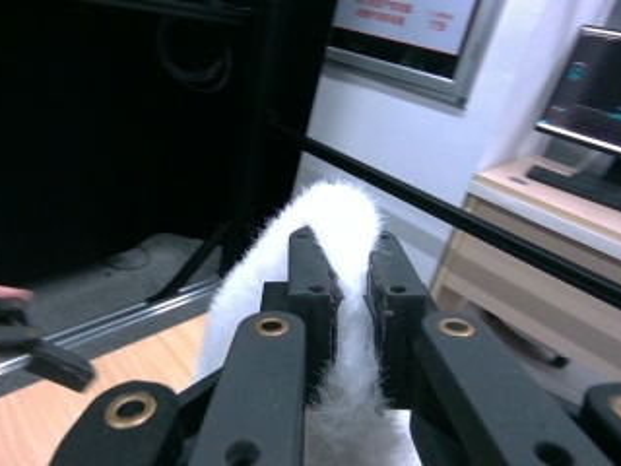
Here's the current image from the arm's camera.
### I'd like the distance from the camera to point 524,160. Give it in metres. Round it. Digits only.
1.57

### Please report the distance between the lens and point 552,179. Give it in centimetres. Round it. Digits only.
136

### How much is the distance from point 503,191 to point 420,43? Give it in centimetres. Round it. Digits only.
52

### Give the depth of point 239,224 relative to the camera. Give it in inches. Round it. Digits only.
65

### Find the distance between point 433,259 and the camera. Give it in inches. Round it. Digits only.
58

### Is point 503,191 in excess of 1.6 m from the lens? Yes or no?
No.

